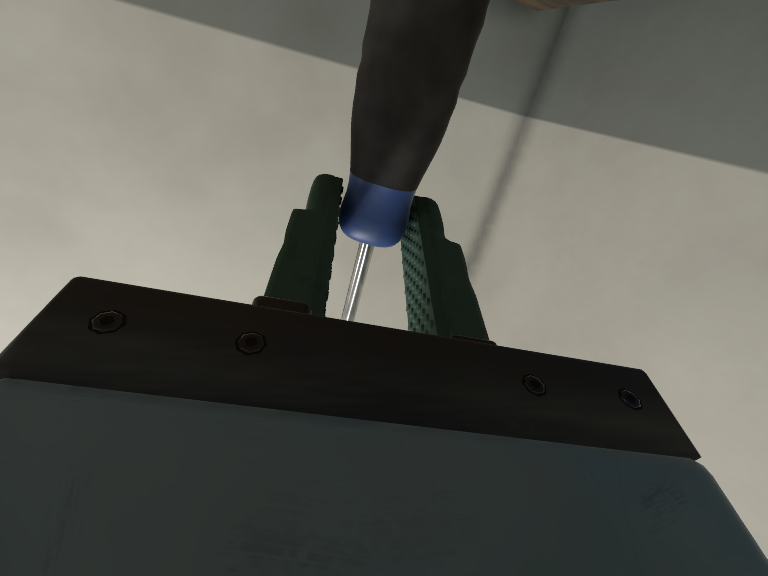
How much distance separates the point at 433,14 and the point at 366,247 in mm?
77

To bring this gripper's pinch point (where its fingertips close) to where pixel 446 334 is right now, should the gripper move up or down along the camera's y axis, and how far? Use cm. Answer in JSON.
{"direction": "down", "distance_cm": 4.4}

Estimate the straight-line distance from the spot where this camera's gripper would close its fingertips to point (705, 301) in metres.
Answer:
0.48

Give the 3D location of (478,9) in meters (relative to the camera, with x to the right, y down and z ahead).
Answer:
(0.024, -0.072, 0.095)

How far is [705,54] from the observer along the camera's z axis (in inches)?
17.70

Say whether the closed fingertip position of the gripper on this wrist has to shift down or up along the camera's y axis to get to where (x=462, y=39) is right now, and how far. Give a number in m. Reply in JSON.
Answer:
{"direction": "up", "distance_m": 0.034}

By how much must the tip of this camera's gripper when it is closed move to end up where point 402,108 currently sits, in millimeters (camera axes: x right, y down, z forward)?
(10, -19, -43)

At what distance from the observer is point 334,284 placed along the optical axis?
787 millimetres

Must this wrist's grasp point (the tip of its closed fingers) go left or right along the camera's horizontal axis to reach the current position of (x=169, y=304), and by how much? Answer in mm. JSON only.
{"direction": "left", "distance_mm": 31}

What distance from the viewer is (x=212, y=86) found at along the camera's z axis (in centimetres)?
54.5

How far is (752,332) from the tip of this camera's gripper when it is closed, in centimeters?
47.7

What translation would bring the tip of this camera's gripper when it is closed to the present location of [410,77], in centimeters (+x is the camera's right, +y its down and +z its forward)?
(1.2, -2.6, -4.7)

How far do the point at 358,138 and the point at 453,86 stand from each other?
0.03m

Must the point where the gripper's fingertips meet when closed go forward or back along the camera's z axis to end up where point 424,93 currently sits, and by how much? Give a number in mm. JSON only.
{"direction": "back", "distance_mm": 45}

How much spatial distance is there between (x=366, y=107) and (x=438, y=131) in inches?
0.89

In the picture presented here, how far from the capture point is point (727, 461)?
0.41 metres

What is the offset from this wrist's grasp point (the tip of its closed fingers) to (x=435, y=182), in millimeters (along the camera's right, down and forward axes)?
(107, -177, 587)

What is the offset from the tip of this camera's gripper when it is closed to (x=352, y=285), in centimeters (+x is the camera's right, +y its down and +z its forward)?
(-0.9, 3.1, 0.7)

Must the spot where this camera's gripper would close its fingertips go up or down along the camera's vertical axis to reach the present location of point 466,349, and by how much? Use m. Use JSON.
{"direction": "down", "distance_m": 0.044}

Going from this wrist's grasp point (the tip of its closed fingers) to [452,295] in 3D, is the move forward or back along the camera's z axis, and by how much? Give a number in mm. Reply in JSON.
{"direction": "back", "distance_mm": 47}
